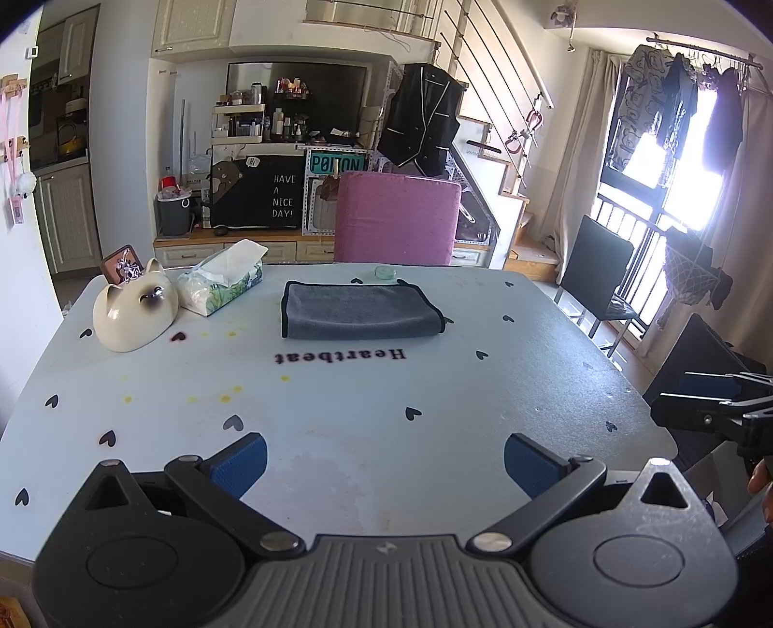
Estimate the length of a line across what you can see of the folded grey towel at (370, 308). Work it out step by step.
Actual size ≈ 29.9 cm
Edges: (281, 311), (436, 307)
Size in pixels = √((436 − 281)² + (311 − 307)²) = 155 px
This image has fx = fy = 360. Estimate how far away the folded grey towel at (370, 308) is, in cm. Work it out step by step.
Depth = focal length × actual size / size in pixels = 360 × 29.9 / 155 = 69.4 cm
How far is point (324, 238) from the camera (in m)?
2.265
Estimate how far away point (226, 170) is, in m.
1.892
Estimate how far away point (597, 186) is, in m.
2.410
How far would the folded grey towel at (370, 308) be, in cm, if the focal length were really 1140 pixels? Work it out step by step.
Depth = focal length × actual size / size in pixels = 1140 × 29.9 / 155 = 219.9 cm
